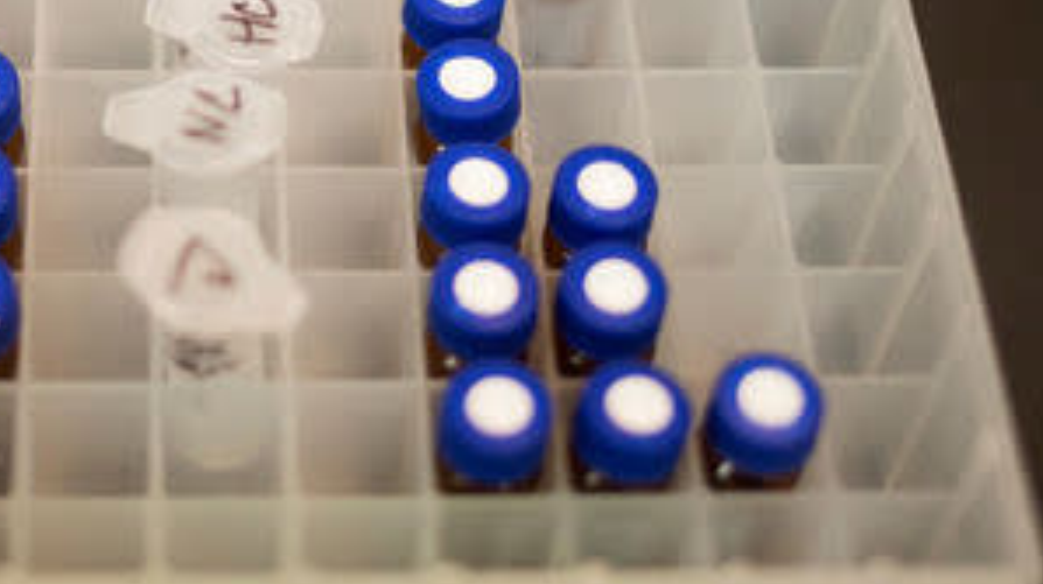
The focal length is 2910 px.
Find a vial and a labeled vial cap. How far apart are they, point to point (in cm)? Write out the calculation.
Vial: pixel (761, 424), depth ≈ 29.5 cm
Labeled vial cap: pixel (495, 424), depth ≈ 29.4 cm
Offset across the image ≈ 2.7 cm
Depth offset = 29.5 − 29.4 = 0.1 cm
Total distance = √(offset across the image² + depth offset²) = √(2.7² + 0.1²) = 2.7 cm
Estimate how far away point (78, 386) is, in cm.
30.5
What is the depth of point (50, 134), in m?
0.331
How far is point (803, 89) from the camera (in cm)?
33.4
